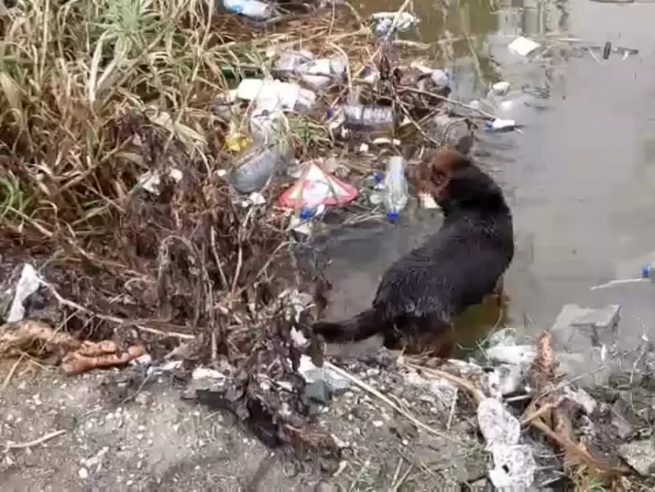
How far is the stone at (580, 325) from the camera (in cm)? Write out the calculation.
Endpoints: (550, 328), (616, 328)
Actual size ≈ 21.2 cm
Apparent size = 616 - 550 = 66 px
Focal length ≈ 1120 px
Depth = focal length · actual size / apparent size = 1120 · 21.2 / 66 = 359.8 cm
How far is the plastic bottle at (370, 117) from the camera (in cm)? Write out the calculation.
Endpoints: (343, 114), (394, 118)
Actual size ≈ 20.5 cm
Apparent size = √((394 - 343)² + (118 - 114)²) = 51 px
Depth = focal length · actual size / apparent size = 1120 · 20.5 / 51 = 450.2 cm
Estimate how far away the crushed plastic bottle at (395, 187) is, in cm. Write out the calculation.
Endpoints: (395, 155), (395, 217)
Actual size ≈ 22.8 cm
Apparent size = 217 - 155 = 62 px
Depth = focal length · actual size / apparent size = 1120 · 22.8 / 62 = 411.9 cm
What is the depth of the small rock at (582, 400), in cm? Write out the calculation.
Endpoints: (565, 387), (595, 409)
Actual size ≈ 10.0 cm
Apparent size = √((595 - 565)² + (409 - 387)²) = 37 px
Depth = focal length · actual size / apparent size = 1120 · 10.0 / 37 = 302.7 cm
